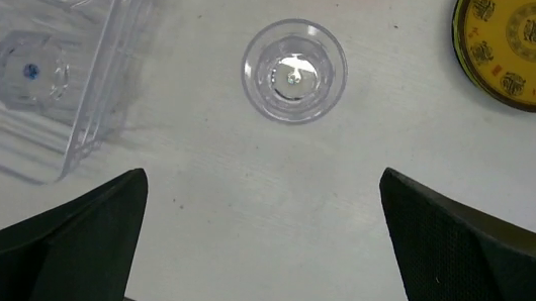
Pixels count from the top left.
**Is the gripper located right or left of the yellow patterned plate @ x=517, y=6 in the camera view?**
left

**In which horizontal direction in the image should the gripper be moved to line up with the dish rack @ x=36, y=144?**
left

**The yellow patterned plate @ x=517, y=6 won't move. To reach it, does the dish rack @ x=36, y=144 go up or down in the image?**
up

